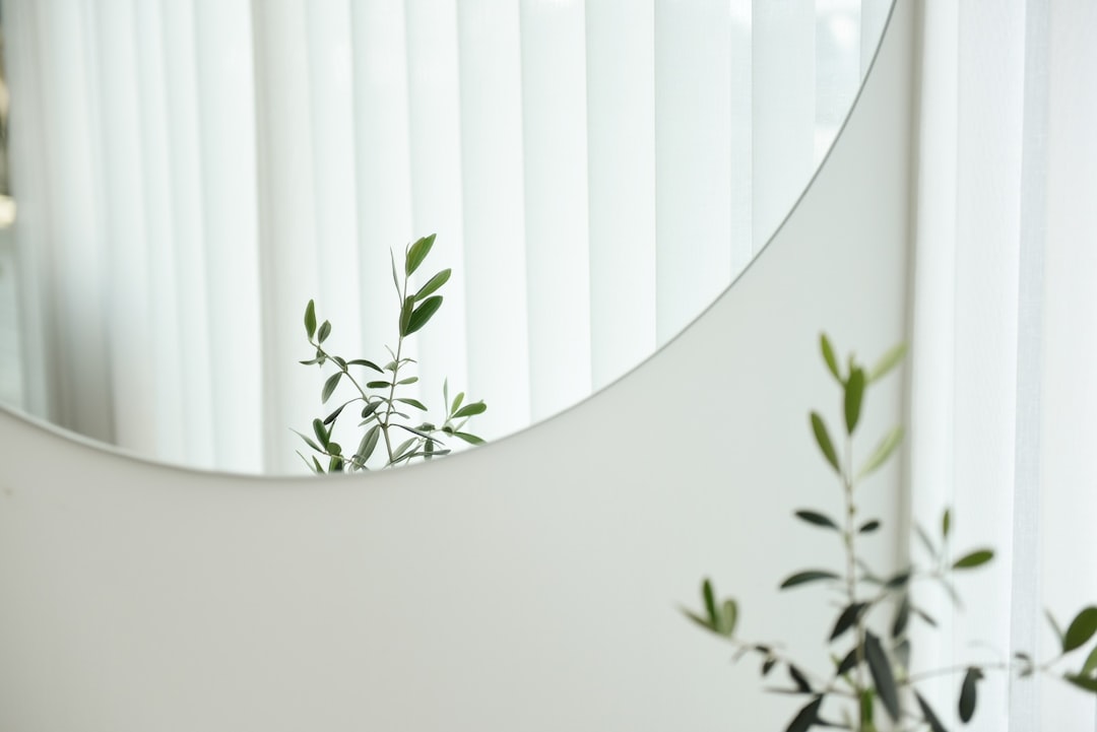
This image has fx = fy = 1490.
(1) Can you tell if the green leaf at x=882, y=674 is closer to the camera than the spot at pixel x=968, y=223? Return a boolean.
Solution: true
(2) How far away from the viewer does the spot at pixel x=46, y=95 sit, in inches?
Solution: about 38.7 in
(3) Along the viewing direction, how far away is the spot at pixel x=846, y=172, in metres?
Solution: about 1.100 m
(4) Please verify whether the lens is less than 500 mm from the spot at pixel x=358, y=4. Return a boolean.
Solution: false
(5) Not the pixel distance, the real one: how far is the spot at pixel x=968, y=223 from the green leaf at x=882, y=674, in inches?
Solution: about 13.7 in
